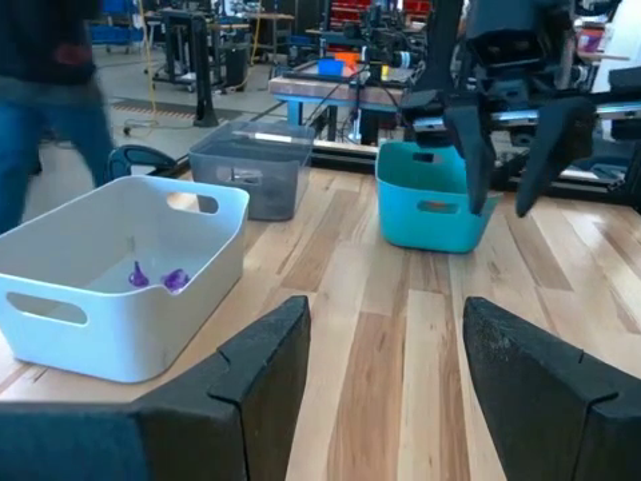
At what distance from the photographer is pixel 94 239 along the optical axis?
0.416 meters

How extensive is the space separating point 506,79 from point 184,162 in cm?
52.5

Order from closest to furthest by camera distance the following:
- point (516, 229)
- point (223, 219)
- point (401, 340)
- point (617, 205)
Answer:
point (401, 340)
point (223, 219)
point (516, 229)
point (617, 205)

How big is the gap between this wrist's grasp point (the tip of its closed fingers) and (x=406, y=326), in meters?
0.289

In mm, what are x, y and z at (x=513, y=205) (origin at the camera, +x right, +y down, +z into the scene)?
(306, -56, 664)

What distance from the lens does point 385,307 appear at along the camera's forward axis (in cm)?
40.9

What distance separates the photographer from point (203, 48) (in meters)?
4.385

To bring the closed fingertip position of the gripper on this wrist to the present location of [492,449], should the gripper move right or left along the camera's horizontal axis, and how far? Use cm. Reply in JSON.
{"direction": "right", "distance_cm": 9.4}

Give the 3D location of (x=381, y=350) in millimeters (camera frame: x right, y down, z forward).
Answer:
(51, 91, 355)

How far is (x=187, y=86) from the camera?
17.073 feet

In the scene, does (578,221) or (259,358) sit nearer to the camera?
(259,358)

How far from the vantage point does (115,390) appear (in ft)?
1.021

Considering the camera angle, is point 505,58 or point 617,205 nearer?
point 505,58

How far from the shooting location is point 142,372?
1.026 ft

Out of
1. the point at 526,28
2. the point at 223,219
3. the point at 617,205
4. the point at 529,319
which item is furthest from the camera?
the point at 617,205

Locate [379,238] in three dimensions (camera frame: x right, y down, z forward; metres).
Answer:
(0.075, -0.002, 0.537)

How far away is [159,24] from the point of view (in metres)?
4.849

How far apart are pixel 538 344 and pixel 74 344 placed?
312mm

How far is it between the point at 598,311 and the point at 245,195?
370mm

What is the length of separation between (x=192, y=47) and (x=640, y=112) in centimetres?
471.6

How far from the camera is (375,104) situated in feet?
5.812

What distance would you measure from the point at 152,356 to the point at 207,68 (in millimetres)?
4627

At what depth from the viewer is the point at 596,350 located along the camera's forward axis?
0.360 m

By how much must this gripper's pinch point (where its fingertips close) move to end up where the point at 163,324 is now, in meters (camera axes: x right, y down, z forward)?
(-0.126, 0.038, 0.198)

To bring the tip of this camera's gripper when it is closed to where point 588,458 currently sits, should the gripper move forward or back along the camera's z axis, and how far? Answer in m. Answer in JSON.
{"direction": "back", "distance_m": 0.051}

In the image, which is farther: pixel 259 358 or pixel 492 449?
pixel 492 449

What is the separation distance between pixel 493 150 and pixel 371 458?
0.783ft
